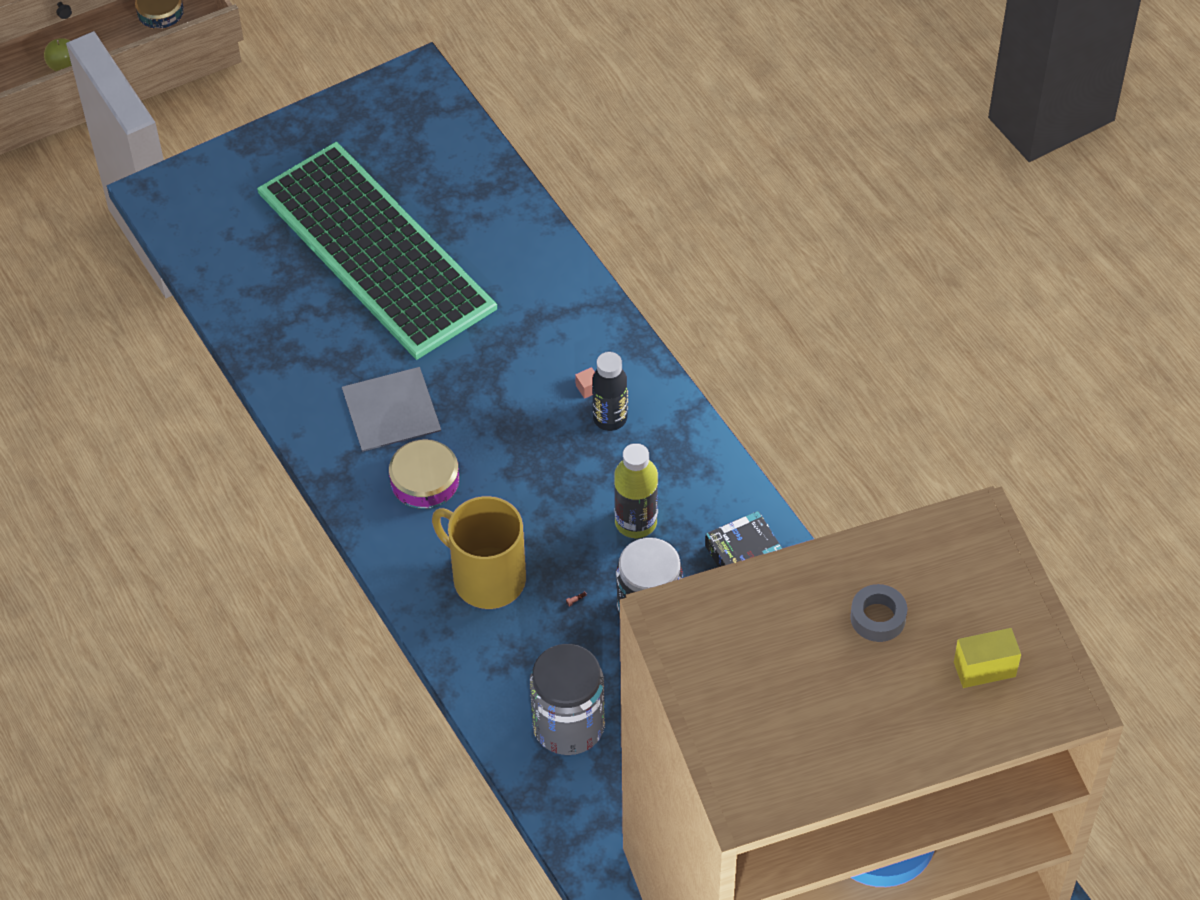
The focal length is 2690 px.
Of the block at <987, 657> and the mug at <485, 550>, the one in front from the camera's view is the block.
